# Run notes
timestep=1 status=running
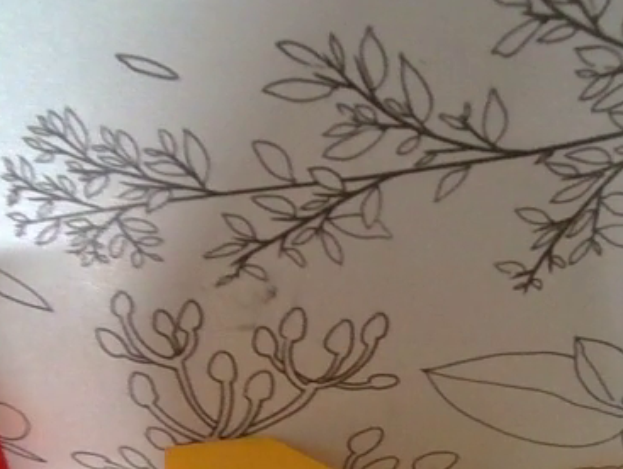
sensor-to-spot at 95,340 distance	0.080 m
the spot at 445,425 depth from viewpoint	0.081 m
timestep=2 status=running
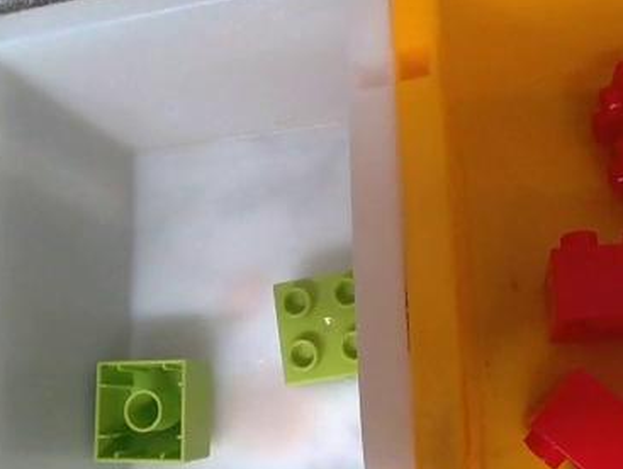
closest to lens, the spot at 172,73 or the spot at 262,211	the spot at 172,73
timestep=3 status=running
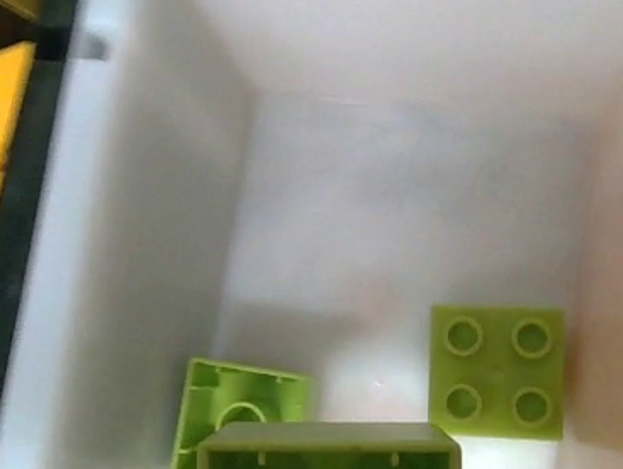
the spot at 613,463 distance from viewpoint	0.119 m
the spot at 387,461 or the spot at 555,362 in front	the spot at 387,461
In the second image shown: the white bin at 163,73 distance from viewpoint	0.194 m
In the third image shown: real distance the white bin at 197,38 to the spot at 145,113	0.028 m
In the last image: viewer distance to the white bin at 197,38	0.155 m
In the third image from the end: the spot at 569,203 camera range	0.067 m
